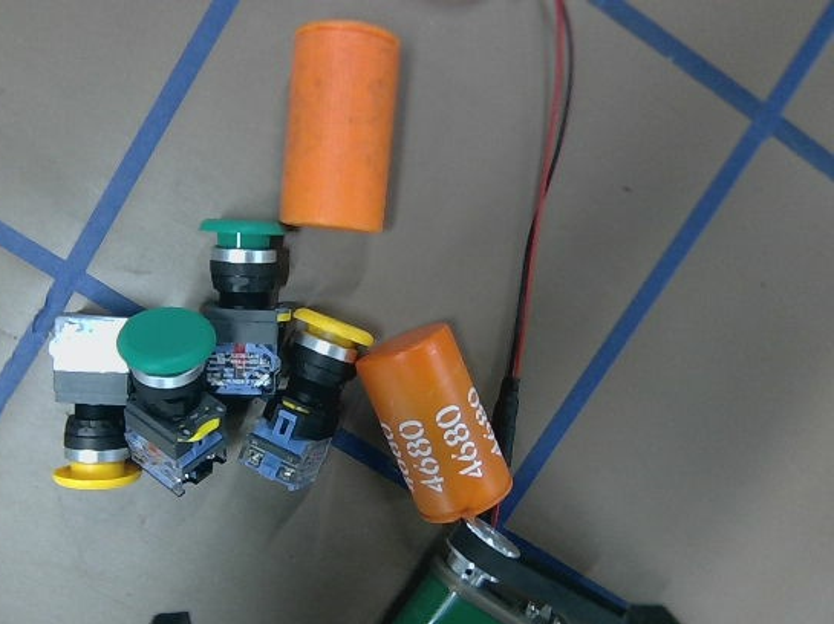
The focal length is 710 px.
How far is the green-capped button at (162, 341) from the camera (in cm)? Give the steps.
True size ~ 3.7 cm
Edges: (117, 341), (215, 341)
Apparent size = 215 - 117 = 98 px
Depth = focal length * true size / apparent size = 710 * 3.7 / 98 = 26.8 cm
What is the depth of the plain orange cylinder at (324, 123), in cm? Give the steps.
True size ~ 4.3 cm
Edges: (288, 120), (391, 129)
Apparent size = sqrt((391 - 288)**2 + (129 - 120)**2) = 103 px
Depth = focal length * true size / apparent size = 710 * 4.3 / 103 = 29.6 cm
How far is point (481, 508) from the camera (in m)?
0.31
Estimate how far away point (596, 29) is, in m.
0.33
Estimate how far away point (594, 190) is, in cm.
33.8
